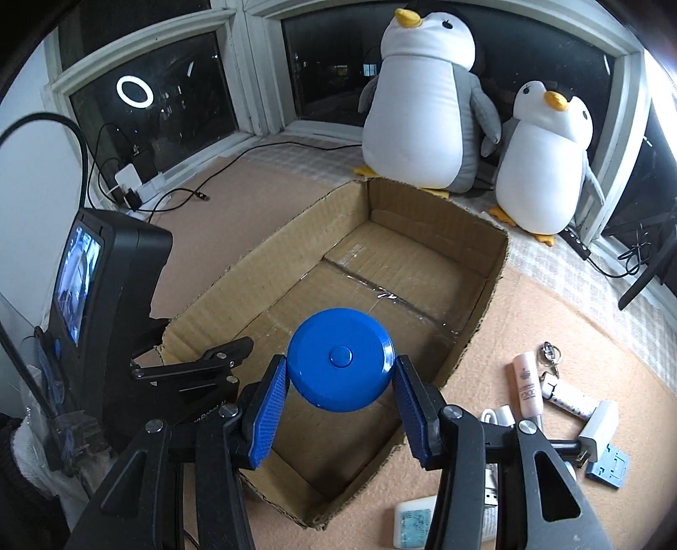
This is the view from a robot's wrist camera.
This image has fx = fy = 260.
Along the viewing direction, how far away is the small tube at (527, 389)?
158 mm
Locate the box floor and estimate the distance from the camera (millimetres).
(381, 271), 251 mm
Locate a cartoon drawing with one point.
I can't see the cartoon drawing here.
